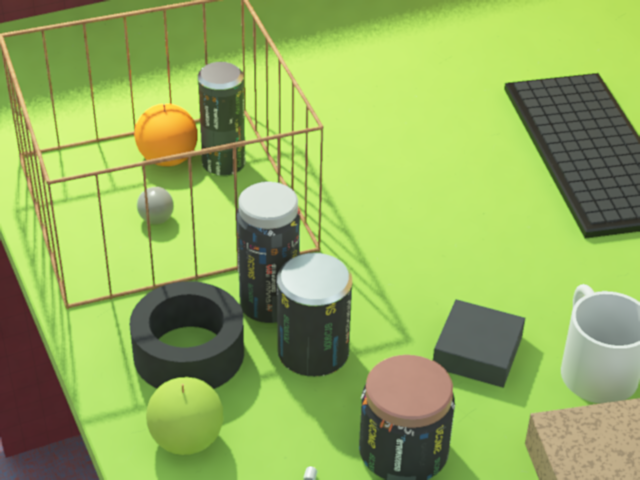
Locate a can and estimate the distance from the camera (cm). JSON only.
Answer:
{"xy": [221, 116], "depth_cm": 151.7}

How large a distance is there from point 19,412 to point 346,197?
3.299 feet

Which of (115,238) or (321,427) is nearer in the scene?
(321,427)

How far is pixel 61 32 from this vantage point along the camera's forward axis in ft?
5.941

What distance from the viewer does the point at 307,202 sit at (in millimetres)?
1547

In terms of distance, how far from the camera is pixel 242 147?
1.565 metres

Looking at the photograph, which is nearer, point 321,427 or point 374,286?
point 321,427

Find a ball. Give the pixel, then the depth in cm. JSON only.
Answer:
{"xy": [157, 205], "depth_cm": 148.4}

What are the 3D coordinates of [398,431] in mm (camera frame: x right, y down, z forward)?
(71, 172, 1188)

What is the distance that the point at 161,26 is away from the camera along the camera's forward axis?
182.7 centimetres

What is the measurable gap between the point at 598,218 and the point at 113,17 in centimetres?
60.3

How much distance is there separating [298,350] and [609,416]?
0.308m

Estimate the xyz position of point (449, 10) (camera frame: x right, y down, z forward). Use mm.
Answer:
(184, -326, 1872)

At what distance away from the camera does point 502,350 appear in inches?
52.43

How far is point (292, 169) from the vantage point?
1.515m

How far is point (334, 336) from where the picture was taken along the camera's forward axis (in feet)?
4.276

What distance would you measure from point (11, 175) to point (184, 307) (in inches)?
13.38

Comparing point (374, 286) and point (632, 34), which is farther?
point (632, 34)

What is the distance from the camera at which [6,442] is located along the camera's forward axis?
2.347 meters
